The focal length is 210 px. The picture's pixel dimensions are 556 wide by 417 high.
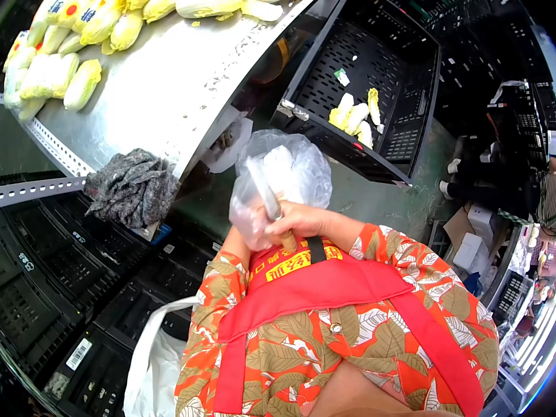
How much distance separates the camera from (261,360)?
0.559 feet

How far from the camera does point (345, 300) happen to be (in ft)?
0.69

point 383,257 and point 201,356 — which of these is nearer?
point 201,356

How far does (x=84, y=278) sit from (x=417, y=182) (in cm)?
174.7

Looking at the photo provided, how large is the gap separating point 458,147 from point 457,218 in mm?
534

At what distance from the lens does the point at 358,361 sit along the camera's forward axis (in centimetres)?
14.4

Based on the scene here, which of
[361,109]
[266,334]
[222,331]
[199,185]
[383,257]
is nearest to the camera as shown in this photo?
[266,334]

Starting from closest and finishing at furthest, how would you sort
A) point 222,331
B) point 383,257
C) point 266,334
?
point 266,334 < point 222,331 < point 383,257

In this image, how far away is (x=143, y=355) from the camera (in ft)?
0.63

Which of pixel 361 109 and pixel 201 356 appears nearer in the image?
pixel 201 356

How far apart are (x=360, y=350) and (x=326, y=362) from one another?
0.116 feet

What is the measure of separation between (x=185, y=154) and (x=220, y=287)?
25.7 centimetres

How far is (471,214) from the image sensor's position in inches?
41.01

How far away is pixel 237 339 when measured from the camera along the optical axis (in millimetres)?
204

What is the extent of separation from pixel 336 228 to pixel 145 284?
495mm

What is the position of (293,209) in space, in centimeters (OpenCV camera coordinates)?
(2.5, 0.2, 35.1)

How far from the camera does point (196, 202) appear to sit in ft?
3.50

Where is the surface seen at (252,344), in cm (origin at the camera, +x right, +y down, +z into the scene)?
(-2.6, 15.0, 19.9)

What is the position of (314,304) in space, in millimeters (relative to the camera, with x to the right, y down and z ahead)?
(39, 102, 210)

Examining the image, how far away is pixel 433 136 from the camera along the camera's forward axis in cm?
113.9

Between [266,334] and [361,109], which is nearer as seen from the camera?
[266,334]

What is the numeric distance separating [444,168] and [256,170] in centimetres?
159.5

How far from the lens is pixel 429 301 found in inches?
7.16
